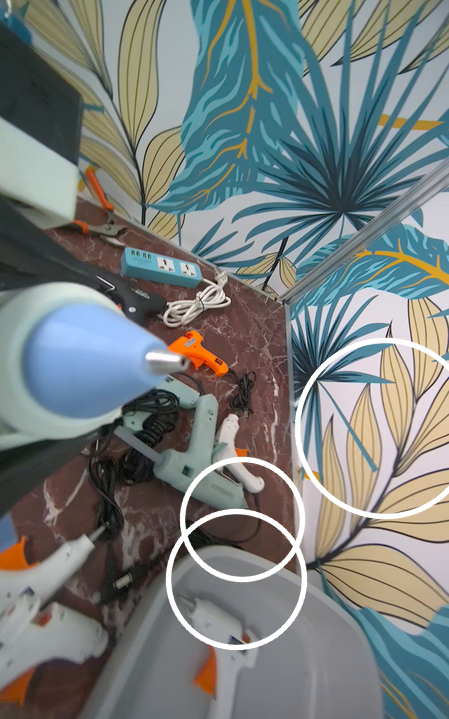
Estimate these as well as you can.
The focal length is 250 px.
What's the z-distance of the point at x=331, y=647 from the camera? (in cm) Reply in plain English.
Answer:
The depth is 35.4 cm.
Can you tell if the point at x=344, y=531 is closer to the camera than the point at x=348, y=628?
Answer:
no
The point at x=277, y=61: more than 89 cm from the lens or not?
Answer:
no
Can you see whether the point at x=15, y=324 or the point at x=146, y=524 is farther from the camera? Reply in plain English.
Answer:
The point at x=146, y=524.
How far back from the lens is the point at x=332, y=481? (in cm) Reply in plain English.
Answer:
47.8 cm.
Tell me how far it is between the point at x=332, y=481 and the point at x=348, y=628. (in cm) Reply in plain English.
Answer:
That's roughly 19.1 cm.
